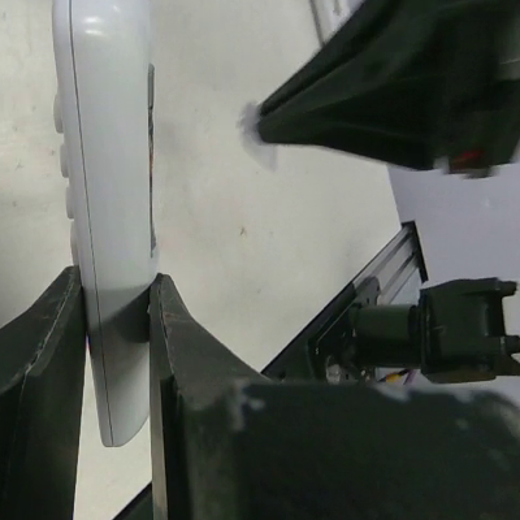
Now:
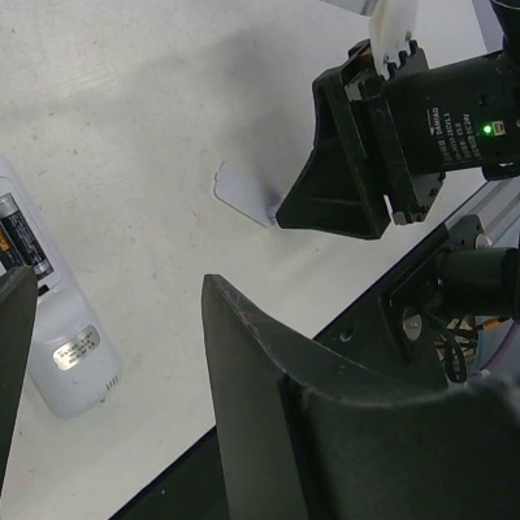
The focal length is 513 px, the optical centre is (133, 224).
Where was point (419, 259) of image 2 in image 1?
[335, 311]
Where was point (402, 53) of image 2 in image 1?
moved
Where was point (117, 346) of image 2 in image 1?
hidden
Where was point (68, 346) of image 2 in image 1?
hidden
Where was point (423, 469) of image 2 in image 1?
on the gripper
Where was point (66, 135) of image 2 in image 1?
[46, 133]
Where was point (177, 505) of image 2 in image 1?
out of view
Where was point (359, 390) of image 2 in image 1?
on the gripper
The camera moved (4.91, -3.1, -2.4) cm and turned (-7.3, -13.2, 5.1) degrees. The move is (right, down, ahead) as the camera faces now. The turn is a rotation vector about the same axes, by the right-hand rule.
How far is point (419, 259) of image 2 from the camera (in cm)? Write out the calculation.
Match in image 1: (335, 311)
Lens distortion: small
With the camera's turn undone = (335, 311) rotated by (7.3, 13.2, -5.1) degrees = (490, 226)
Parallax in x = 490 - 419 = 71 px
Pixels from centre = 490 - 133 = 357 px
Depth = (focal length * move right - pixels from centre * move ahead) / parallax = (513 * 4.91 - 357 * (-2.4)) / 71 = (2518.83 - (-856.8)) / 71 = 3375.63 / 71 = 47.5 cm
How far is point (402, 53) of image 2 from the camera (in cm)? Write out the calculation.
Match in image 1: it moved, so can't triangulate
Depth by eye: about 27.2 cm
